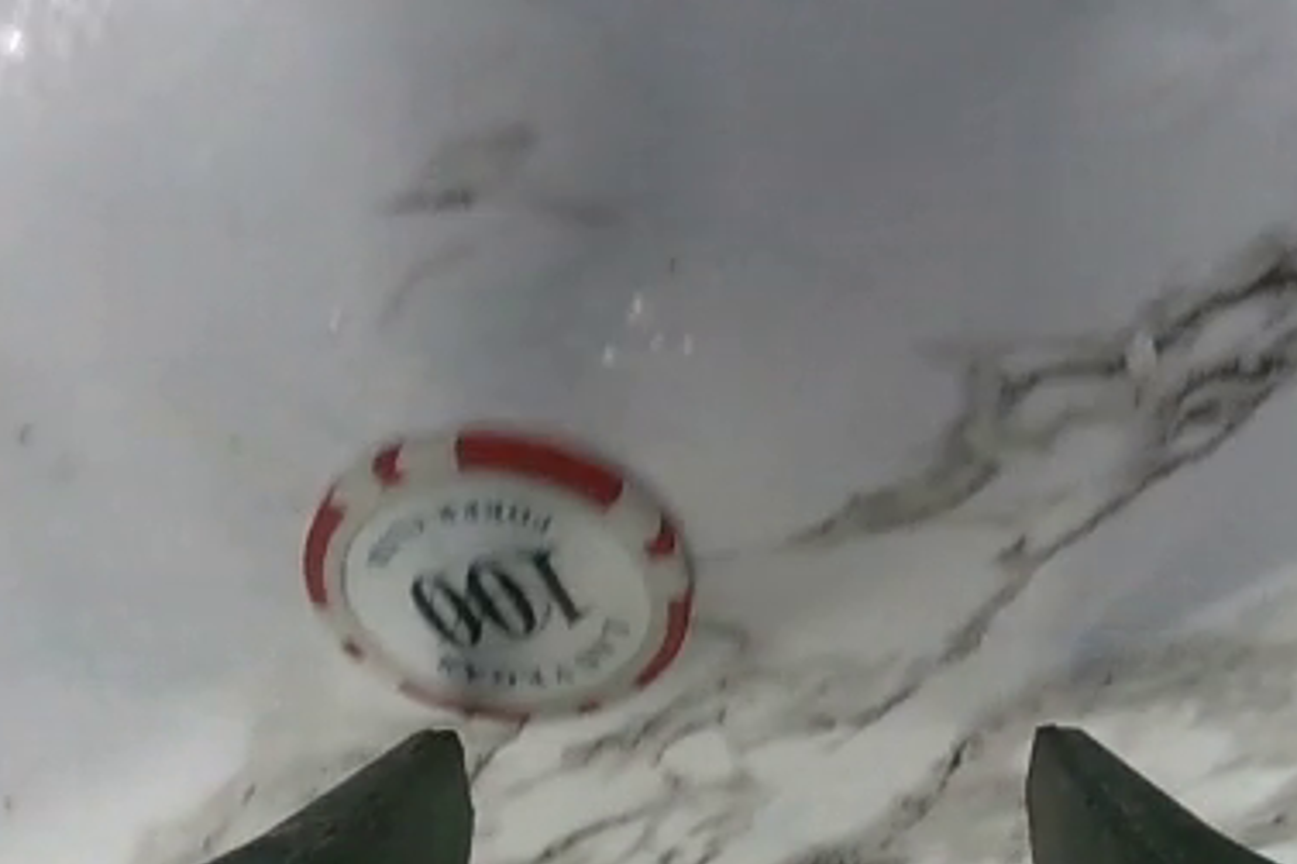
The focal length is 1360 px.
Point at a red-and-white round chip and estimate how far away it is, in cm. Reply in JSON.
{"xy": [493, 566], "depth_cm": 14.2}
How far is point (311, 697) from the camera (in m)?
0.157
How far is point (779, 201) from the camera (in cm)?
11.2
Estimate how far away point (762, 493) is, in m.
0.135
